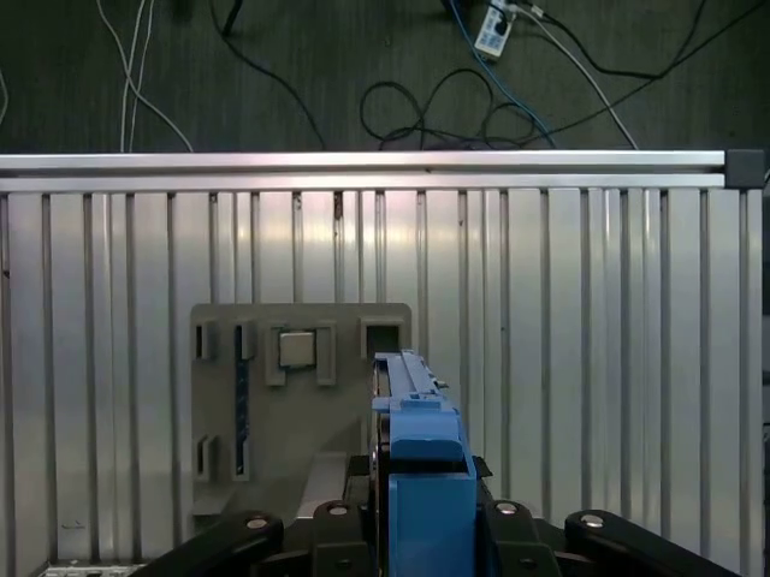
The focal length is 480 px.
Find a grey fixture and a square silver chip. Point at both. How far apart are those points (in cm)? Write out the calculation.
Grey fixture: at (302, 410), depth: about 45.1 cm
Square silver chip: at (302, 349), depth: about 44.4 cm
Offset across the image: about 5.9 cm
Depth offset = 45.1 - 44.4 = 0.7 cm
Total distance = sqrt(offset across the image^2 + depth offset^2) = sqrt(5.9^2 + 0.7^2) = 5.9 cm
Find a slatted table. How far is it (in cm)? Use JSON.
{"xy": [602, 362], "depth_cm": 46.6}
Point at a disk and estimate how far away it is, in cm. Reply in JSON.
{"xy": [421, 482], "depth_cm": 11.2}
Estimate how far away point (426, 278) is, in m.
0.46
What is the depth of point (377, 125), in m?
1.30
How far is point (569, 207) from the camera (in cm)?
46.5
